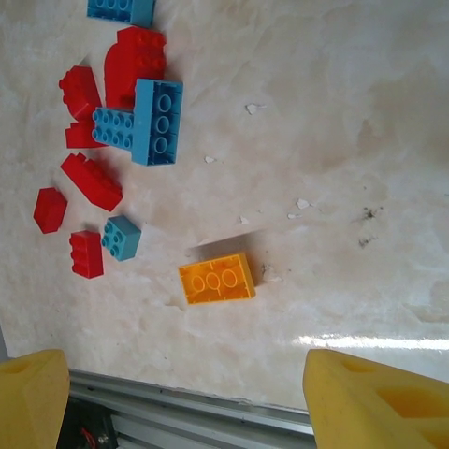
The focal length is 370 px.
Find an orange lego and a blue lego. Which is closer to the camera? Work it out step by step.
Orange lego: at (224, 278), depth ≈ 26.5 cm
Blue lego: at (122, 236), depth ≈ 34.6 cm
Compare the depths: 26.5 < 34.6
Answer: orange lego
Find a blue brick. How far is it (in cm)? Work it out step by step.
Position in the image: (157, 111)
Opposite edges: (152, 164), (160, 82)
Apparent size = √((160 - 152)² + (164 - 82)²) = 82 px
Real size ≈ 6.2 cm
Depth = focal length × real size / apparent size = 370 × 6.2 / 82 = 28.0 cm
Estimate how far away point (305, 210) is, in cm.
23.5
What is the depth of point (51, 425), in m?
0.084
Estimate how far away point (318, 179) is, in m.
0.225
